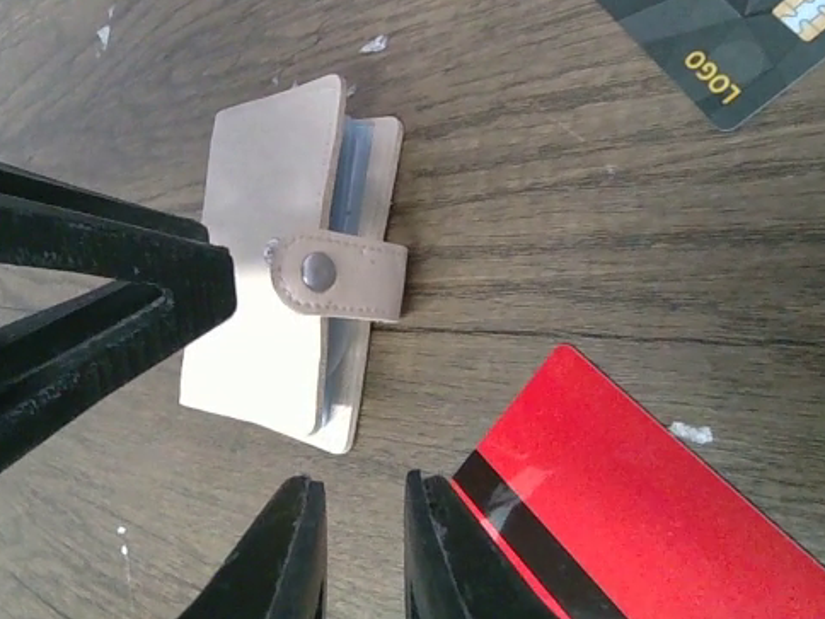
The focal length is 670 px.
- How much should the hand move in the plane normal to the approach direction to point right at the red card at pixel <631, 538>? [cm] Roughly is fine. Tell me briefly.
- Move 6 centimetres right and 4 centimetres down.
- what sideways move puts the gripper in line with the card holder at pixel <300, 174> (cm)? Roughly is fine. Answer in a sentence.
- Relative to the jaws, the side-to-side position of the card holder at pixel <300, 174> is 2 centimetres left.
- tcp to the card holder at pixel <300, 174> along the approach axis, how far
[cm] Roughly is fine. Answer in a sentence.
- Along where the gripper points, the separation between its tips and the card holder at pixel <300, 174> is 12 centimetres.
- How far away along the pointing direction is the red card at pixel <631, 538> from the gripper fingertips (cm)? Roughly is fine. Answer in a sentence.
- Measured along the approach axis, the fingertips are short of the red card at pixel <631, 538> by 4 centimetres.
